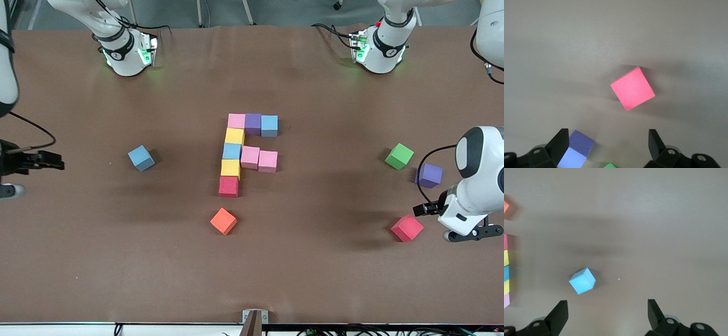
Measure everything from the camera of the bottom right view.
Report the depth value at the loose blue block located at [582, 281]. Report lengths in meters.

Estimated at 0.461m.

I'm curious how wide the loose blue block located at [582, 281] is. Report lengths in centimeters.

It's about 8.1cm across.

